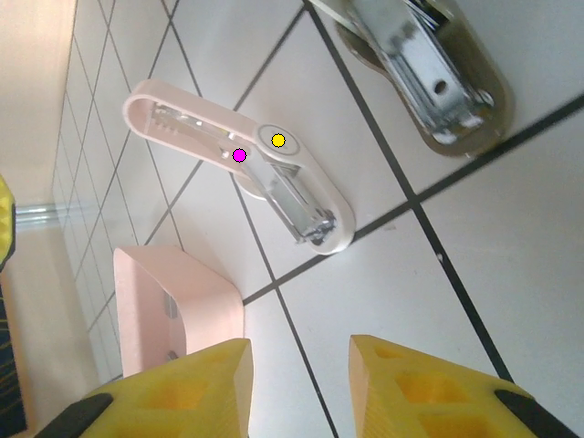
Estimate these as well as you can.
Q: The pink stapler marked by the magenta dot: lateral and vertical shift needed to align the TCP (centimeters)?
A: left 2.7 centimetres, up 2.4 centimetres
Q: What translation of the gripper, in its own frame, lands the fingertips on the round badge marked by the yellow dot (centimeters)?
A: left 0.8 centimetres, up 3.3 centimetres, forward 9.6 centimetres
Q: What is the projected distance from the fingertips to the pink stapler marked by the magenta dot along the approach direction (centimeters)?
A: 10.0 centimetres
